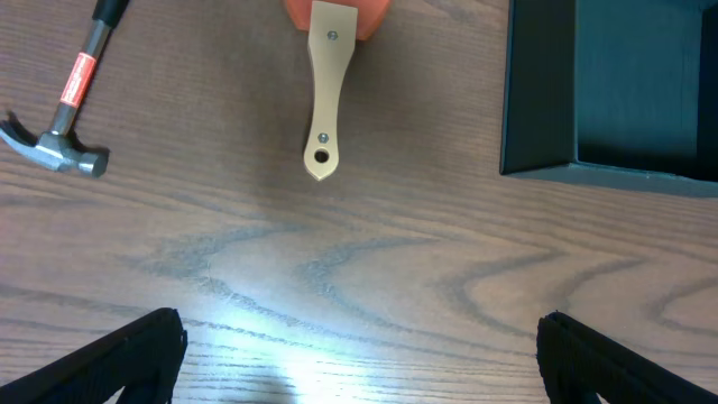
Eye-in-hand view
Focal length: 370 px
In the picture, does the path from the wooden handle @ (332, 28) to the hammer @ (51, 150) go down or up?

down

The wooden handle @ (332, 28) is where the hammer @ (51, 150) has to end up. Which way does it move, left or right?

right

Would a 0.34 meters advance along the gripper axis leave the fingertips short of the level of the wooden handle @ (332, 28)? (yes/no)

no

